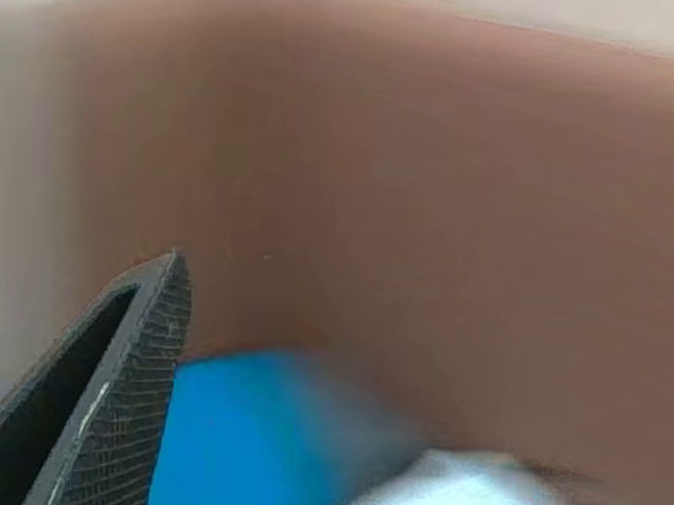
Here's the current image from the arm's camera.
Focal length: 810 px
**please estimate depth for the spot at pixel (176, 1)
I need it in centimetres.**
77.4 cm.

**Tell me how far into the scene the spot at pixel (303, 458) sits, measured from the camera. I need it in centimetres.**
84.9 cm.

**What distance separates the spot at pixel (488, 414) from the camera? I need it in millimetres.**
806 mm.

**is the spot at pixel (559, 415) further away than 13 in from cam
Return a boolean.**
True

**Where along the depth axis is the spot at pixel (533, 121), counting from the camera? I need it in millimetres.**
656 mm.

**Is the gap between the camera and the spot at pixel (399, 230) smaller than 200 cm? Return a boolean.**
True

